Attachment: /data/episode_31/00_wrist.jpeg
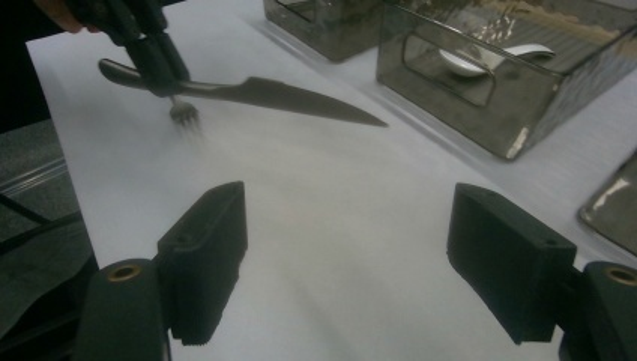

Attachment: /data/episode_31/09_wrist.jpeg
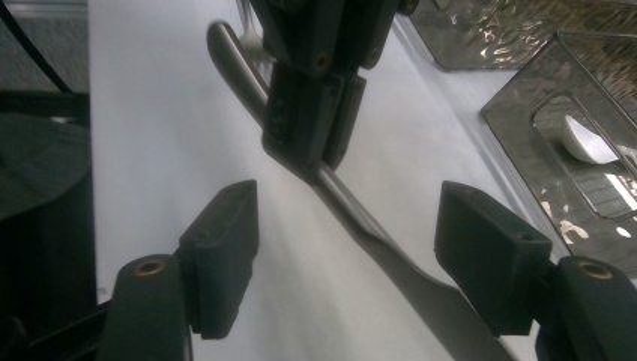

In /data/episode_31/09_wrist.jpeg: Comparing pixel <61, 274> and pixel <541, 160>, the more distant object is pixel <541, 160>.
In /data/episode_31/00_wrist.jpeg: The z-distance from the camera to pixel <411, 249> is 20.5 cm.
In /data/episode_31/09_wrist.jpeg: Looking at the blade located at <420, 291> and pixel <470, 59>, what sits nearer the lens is the blade located at <420, 291>.
